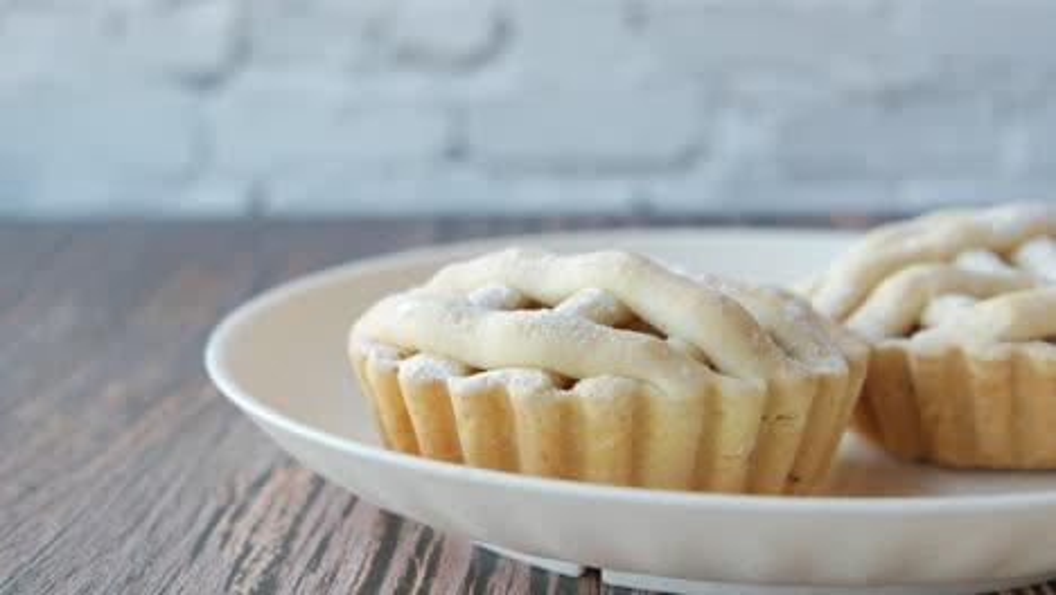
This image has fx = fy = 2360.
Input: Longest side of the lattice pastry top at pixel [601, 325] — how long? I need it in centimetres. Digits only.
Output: 7.6
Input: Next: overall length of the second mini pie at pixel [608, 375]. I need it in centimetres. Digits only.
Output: 7.8
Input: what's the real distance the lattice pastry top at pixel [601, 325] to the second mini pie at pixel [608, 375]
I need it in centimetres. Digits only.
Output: 0.9
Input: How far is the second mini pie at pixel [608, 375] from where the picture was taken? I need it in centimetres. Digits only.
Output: 35.4
